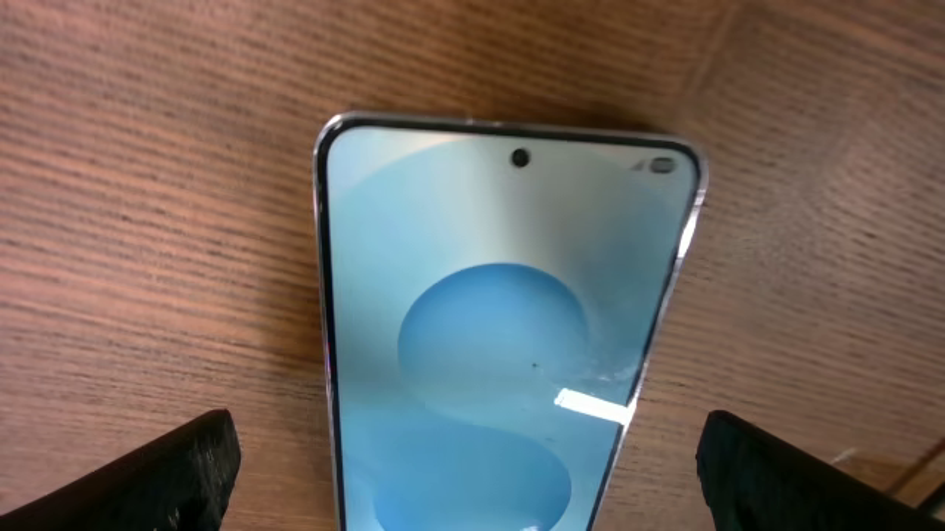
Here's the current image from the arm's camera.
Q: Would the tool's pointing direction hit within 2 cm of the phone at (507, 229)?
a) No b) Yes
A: a
